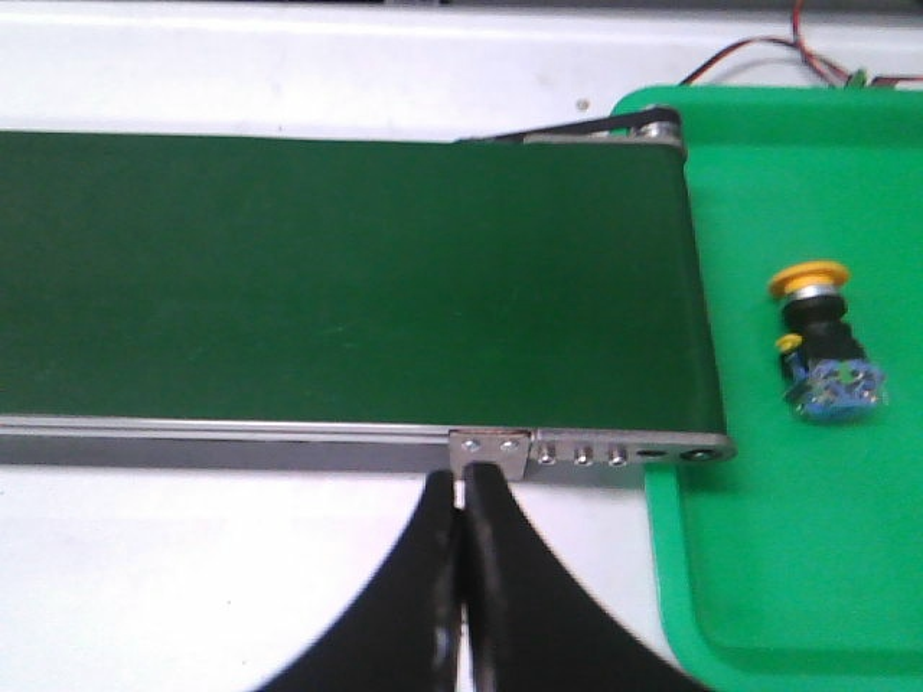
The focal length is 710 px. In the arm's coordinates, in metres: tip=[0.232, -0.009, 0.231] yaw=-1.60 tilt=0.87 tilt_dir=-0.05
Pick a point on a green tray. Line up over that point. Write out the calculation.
Green tray: at (789, 544)
Where the gripper would land: (466, 653)
Gap right in the picture: about 0.149 m
Gap up in the picture: about 0.044 m
Picture right, in the arm's axes = (cos(yaw), sin(yaw)) = (cos(-1.60), sin(-1.60)) = (-0.029, -1.000)
Picture up, in the arm's axes = (-sin(yaw), cos(yaw)) = (1.000, -0.029)
Move = gap right * picture right + gap up * picture up = 0.149 * (-0.029, -1.000) + 0.044 * (1.000, -0.029) = (0.040, -0.150) m
New position = tip + move = (0.232, -0.009) + (0.040, -0.150) = (0.272, -0.159) m
Length of the move = sqrt(0.040^2 + (-0.150)^2) = 0.155 m
Lined up before the move (within 0.02 m)? 0.155 >= 0.02, so no
